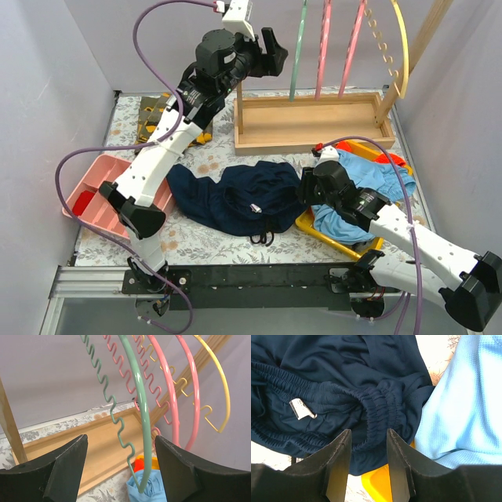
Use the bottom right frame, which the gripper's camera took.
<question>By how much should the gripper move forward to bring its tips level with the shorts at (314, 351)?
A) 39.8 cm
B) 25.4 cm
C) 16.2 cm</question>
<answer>C</answer>
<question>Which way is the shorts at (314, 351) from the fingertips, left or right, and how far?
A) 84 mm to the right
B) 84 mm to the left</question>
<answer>B</answer>
